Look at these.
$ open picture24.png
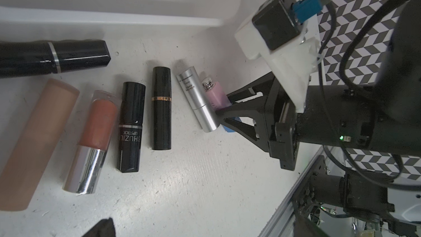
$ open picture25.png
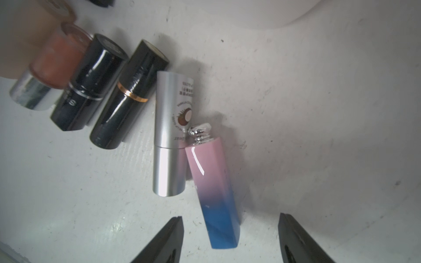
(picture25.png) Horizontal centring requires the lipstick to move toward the right.
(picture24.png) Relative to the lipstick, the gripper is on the right.
